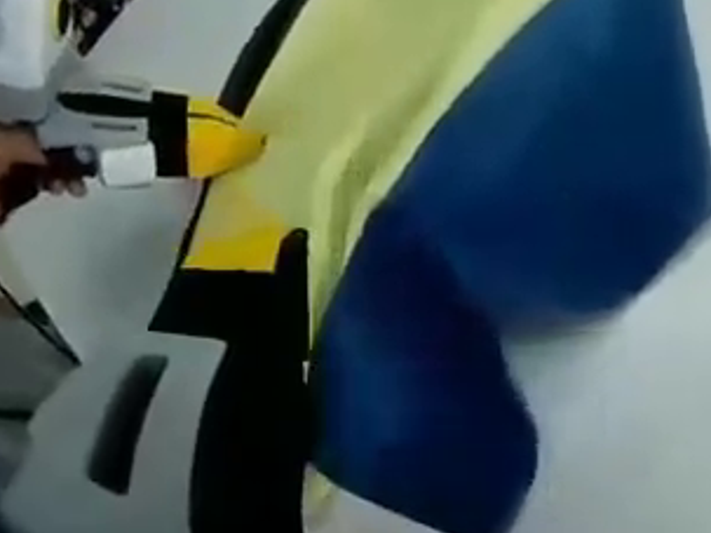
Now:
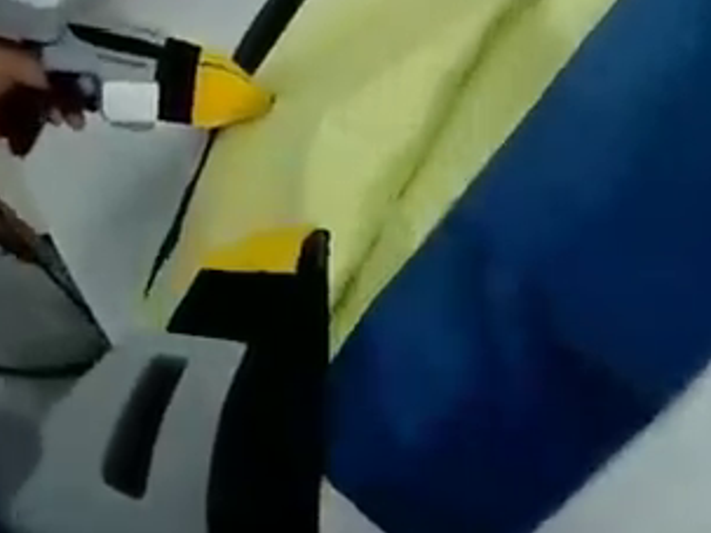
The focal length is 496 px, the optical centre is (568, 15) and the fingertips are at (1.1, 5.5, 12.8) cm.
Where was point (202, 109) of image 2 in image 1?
[196, 160]
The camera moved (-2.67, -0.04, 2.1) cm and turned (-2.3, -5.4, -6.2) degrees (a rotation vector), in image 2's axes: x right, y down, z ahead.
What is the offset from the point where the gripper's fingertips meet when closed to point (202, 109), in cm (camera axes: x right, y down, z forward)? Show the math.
In image 1: (196, 160)
Lens distortion: too large to triangulate
Depth by eye ≈ 20.0 cm
Right of the camera ≈ -18.8 cm
Down from the camera ≈ 4.8 cm
Offset = (right, down, depth) - fingertips = (-18.8, 4.8, 20.0) - (1.1, 5.5, 12.8) = (-19.9, -0.7, 7.2) cm
Between the fingers? no
